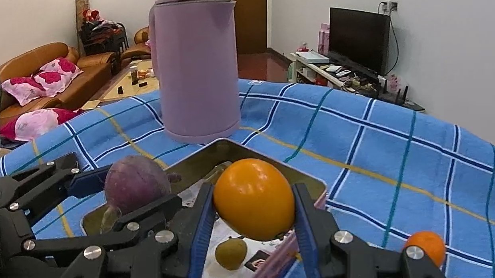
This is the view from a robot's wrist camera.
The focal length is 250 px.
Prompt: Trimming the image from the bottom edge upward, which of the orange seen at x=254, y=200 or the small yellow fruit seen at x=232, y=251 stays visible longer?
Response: the orange

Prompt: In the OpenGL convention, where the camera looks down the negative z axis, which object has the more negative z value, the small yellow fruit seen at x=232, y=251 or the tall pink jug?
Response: the tall pink jug

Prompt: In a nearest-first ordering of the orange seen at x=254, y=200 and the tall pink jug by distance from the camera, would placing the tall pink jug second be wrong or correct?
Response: correct

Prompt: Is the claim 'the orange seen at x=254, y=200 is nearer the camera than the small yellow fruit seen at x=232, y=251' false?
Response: no

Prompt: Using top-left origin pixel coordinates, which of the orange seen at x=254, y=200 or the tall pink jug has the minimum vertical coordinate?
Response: the tall pink jug

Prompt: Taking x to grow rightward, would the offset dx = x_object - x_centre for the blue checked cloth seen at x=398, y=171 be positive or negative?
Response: positive

